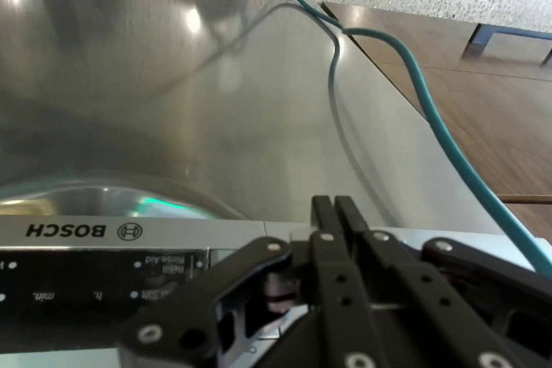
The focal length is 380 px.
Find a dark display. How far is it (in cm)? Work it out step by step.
Location: (60, 307)
Opposite edges: (71, 247), (72, 349)
Size in pixels = √((72 - 71)² + (349 - 247)²) = 102 px
True size ≈ 4.6 cm
Distance = focal length · true size / size in pixels = 380 · 4.6 / 102 = 17.1 cm
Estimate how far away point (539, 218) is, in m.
0.309
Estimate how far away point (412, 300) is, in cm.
9.0
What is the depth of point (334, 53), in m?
0.529
